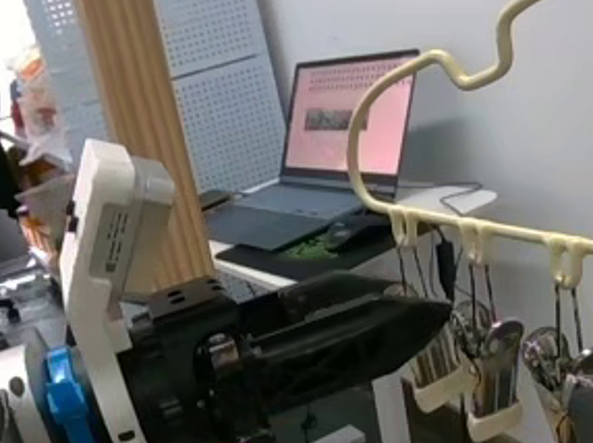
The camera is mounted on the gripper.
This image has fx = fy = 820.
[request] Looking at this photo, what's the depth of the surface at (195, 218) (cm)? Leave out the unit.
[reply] 55.4
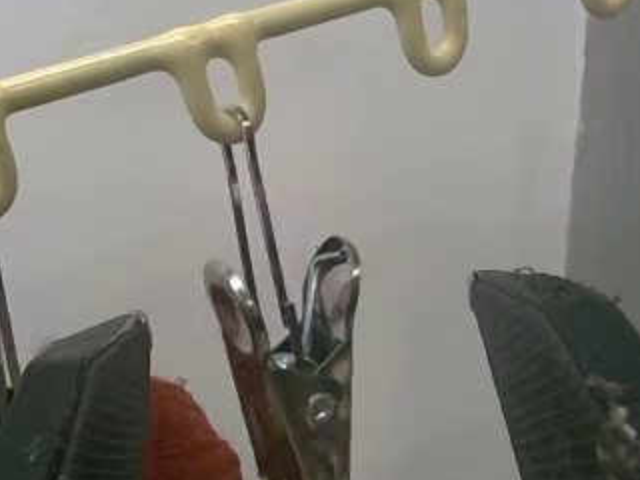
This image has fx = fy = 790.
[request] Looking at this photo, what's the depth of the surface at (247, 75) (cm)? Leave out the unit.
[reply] 18.1
